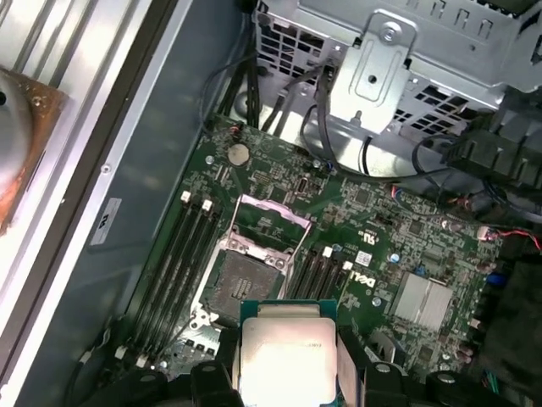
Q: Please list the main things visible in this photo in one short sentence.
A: The photo shows a green circuit board with a socket and memory slots, a processor, black cables, a metal computer chassis and a gripper.
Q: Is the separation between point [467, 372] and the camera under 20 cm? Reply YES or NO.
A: NO
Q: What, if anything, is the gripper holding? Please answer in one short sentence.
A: The gripper is holding a computer processor with a silver metal lid.
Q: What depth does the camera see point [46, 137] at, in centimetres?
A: 32.9 cm
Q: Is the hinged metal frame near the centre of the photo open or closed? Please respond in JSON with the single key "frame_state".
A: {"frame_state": "open"}
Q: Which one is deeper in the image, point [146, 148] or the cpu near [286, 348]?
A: point [146, 148]
